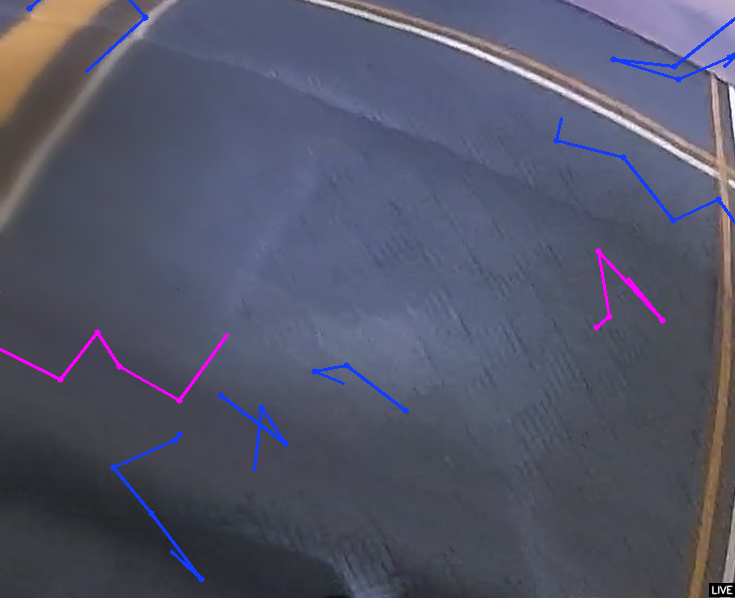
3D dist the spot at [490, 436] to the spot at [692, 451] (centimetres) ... 5.5
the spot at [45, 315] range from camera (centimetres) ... 13.9
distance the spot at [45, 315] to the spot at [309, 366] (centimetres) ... 6.2
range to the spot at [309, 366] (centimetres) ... 14.3
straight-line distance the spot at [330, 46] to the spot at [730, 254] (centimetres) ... 13.9
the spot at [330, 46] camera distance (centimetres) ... 19.7
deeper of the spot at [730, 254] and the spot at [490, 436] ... spot at [730, 254]
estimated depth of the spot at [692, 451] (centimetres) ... 14.9
